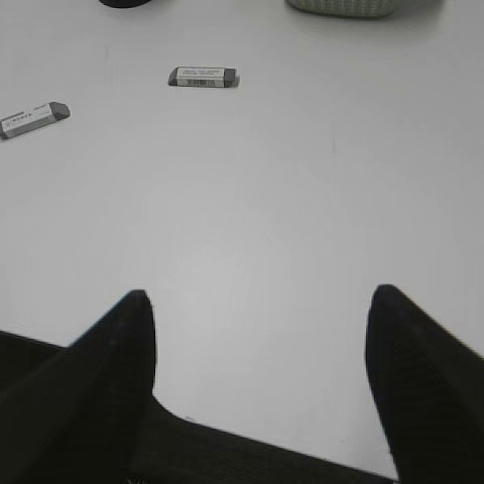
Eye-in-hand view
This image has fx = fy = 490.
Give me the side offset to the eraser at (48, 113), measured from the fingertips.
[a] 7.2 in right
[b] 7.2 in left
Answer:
[b]
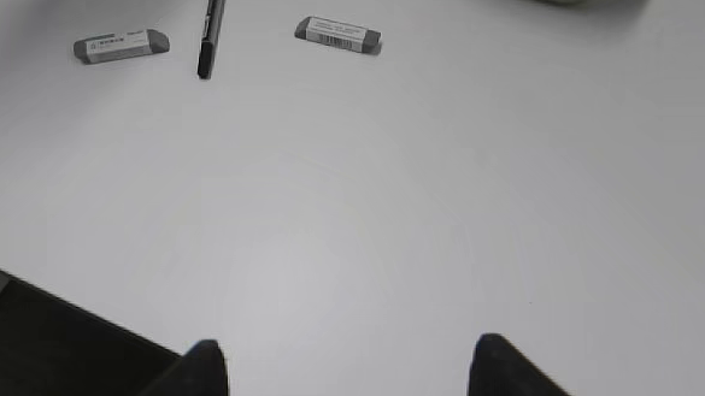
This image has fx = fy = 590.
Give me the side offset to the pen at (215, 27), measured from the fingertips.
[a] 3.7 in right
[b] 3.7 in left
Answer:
[b]
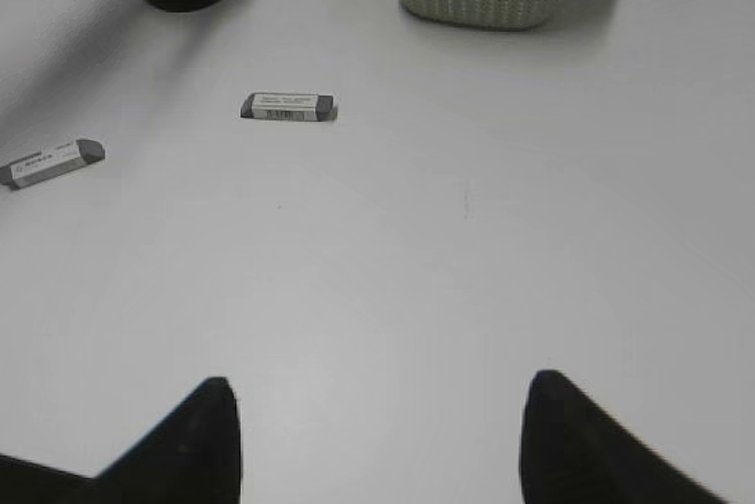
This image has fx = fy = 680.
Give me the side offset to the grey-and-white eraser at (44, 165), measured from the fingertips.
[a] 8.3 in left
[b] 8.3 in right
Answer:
[a]
